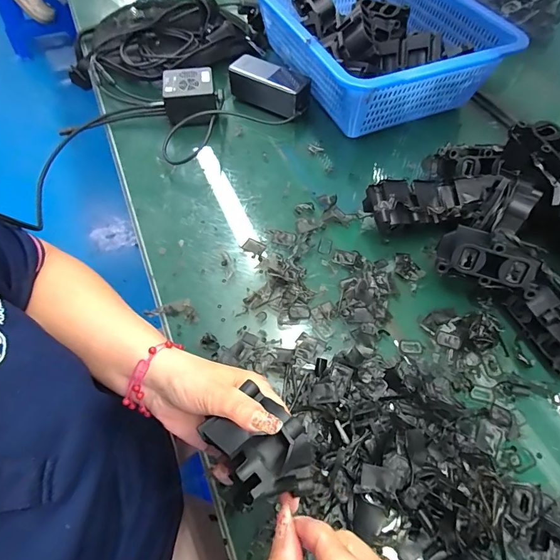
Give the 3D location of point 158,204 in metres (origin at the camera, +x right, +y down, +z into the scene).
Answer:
(-0.164, -0.102, 0.506)

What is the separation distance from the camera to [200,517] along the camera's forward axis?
19.01 inches

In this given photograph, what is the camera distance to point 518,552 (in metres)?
0.31

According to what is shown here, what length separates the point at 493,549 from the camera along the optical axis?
0.959ft

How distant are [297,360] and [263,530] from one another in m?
0.15

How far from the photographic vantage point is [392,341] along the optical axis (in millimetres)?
399

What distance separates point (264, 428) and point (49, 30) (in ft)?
9.42

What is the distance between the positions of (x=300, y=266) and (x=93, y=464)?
0.911 ft

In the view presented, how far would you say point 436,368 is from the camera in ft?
1.26

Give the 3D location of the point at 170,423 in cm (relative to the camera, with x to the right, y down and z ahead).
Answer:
(-8.4, 11.1, 29.6)

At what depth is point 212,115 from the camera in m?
0.57

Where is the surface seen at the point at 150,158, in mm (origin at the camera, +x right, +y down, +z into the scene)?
(-194, -182, 558)

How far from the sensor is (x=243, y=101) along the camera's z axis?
2.060 ft

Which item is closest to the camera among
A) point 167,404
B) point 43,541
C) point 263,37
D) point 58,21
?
point 43,541

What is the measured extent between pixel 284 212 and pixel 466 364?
28.1 centimetres

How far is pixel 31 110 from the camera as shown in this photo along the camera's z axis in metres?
2.24

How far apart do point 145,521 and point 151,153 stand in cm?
47.4

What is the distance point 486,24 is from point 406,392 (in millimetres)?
576

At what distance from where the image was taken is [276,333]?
40.4cm

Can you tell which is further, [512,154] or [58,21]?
[58,21]

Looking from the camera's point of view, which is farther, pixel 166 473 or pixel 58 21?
pixel 58 21

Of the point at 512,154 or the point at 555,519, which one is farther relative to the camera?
the point at 512,154

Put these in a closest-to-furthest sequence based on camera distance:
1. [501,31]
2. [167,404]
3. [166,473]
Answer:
[167,404], [166,473], [501,31]
